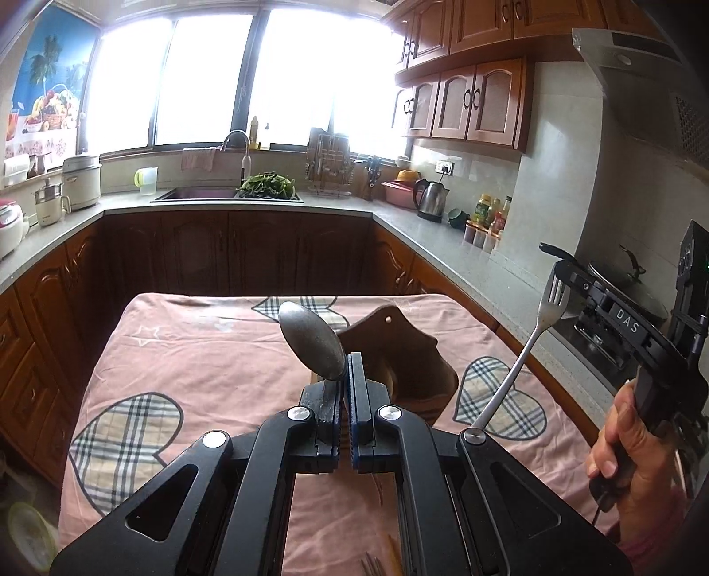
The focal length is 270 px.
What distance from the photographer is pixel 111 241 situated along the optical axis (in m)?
1.024

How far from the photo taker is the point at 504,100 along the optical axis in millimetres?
751

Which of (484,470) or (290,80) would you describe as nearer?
(484,470)

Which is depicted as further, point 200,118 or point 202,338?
point 200,118

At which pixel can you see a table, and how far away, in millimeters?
(476,341), 543 millimeters

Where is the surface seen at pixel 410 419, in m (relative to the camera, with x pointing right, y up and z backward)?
(0.021, -0.038, -0.073)

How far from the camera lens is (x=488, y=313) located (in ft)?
2.144

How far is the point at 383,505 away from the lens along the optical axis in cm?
23.8

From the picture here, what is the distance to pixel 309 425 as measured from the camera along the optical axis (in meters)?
0.074

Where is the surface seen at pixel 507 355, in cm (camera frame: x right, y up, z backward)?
(36.2, -14.0, -50.7)

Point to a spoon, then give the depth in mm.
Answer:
(312, 339), 94 mm

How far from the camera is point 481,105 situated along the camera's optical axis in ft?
2.862

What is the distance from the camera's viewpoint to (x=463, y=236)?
125.0 centimetres

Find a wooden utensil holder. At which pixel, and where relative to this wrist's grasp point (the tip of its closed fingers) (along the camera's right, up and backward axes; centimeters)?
(407, 355), offset (7.6, -3.9, -17.0)

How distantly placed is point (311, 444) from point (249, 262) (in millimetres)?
1350

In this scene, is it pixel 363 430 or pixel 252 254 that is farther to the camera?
pixel 252 254

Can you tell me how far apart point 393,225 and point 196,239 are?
0.934 m

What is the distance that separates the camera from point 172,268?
121.0cm

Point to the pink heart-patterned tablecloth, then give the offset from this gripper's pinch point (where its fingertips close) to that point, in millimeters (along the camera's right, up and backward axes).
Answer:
(199, 355), offset (-231, -70, -266)

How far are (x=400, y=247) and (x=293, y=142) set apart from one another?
122.8 cm

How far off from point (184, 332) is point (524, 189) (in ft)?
3.696
